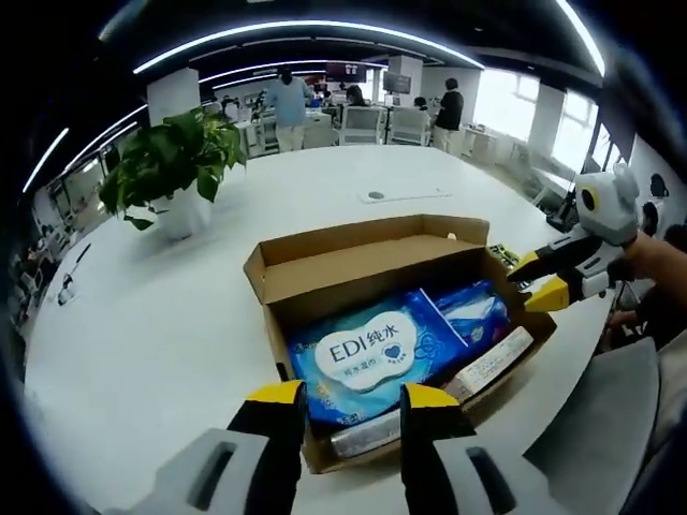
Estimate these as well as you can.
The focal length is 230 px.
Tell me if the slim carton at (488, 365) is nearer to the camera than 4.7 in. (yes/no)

No

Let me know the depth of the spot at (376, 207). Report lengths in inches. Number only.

20.1

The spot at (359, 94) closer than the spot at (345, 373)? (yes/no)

No

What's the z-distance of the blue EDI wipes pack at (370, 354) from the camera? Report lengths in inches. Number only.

8.6

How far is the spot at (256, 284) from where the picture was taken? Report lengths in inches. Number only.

7.9

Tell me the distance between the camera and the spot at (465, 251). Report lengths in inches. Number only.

10.5

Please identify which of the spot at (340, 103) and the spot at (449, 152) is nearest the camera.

spot at (340, 103)

